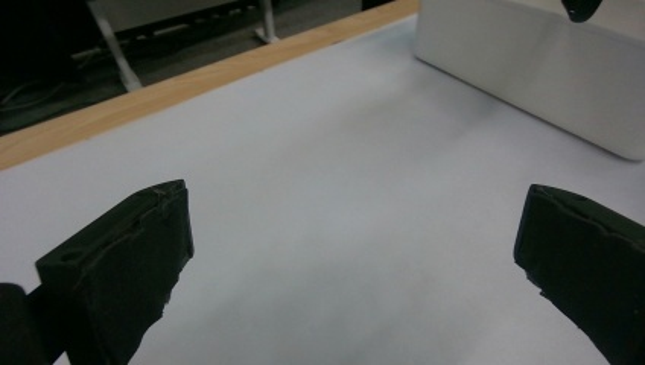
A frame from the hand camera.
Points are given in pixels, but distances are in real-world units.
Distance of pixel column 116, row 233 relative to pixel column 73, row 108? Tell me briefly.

68.7 in

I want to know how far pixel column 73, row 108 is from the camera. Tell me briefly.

56.1 in.

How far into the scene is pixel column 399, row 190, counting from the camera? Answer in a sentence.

I'd say 10.4 in.

